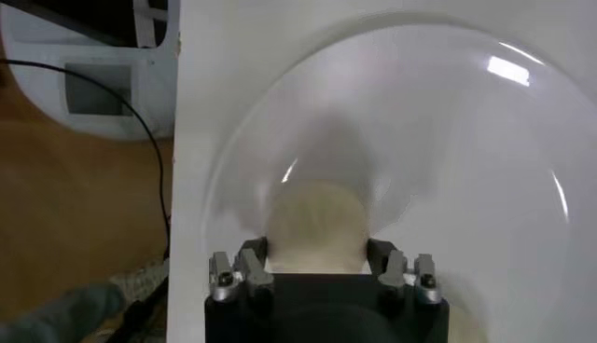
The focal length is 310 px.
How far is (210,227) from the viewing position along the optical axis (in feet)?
0.747

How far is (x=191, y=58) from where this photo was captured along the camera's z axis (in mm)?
246

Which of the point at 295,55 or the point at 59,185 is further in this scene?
the point at 59,185

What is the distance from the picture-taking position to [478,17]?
0.788ft

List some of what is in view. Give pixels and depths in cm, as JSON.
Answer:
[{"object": "plate", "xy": [465, 141], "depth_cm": 23.7}, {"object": "bun", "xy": [314, 231], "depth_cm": 22.9}]

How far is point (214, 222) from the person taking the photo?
8.96 inches

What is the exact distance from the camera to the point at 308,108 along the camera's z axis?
0.748 ft

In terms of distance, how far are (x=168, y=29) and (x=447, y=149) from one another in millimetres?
738

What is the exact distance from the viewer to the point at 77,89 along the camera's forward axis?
757 mm

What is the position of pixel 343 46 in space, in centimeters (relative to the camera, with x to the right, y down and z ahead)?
(3.0, -9.1, 21.8)

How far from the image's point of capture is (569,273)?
0.240m

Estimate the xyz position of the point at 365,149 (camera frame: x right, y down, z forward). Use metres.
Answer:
(0.049, -0.018, 0.239)

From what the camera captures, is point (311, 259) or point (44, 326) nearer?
point (311, 259)

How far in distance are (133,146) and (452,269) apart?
102.9 cm

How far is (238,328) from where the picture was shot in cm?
12.6

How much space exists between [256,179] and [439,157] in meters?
0.144

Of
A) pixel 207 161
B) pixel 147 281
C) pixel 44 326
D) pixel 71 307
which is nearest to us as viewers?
pixel 207 161

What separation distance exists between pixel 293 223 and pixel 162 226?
35.88 inches
